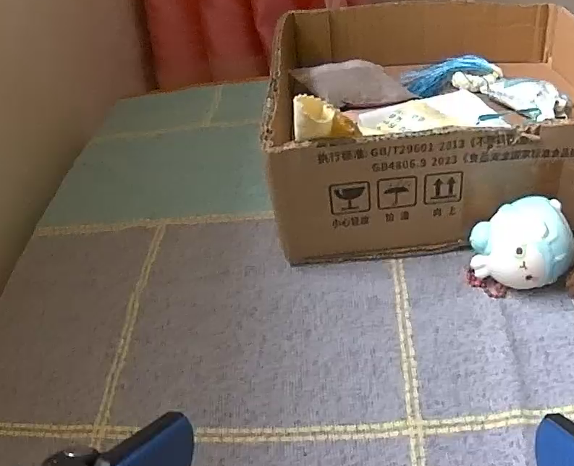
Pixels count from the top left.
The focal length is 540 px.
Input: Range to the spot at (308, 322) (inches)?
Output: approx. 10.6 in
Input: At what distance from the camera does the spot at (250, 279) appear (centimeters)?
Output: approx. 29.9 cm
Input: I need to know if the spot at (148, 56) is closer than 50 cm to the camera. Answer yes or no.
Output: no
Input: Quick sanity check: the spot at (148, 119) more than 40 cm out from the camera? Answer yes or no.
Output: yes
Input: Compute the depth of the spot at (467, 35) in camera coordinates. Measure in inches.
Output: approx. 17.7 in
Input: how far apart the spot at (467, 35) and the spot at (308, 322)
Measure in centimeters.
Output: approx. 32.7 cm
